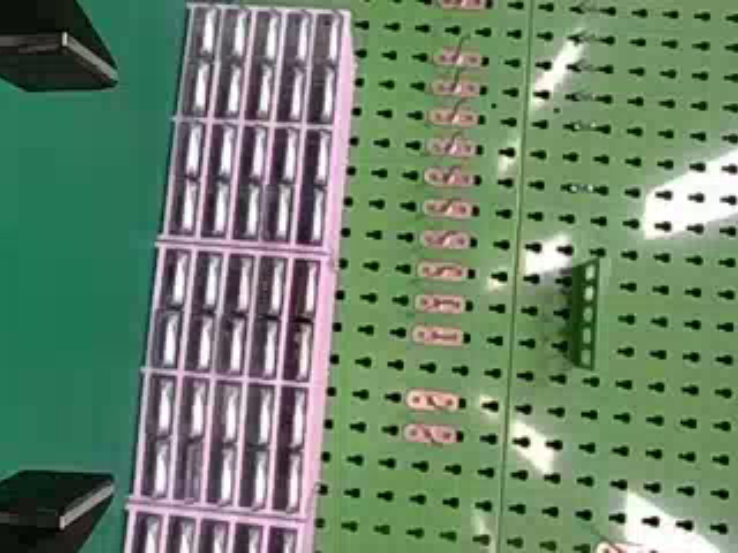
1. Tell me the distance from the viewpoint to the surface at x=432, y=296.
It's roughly 77.5 cm from the lens.
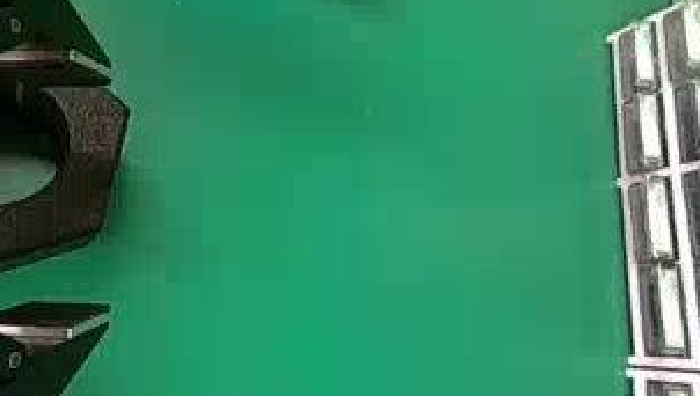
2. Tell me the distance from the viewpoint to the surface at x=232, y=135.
It's roughly 27.1 cm from the lens.
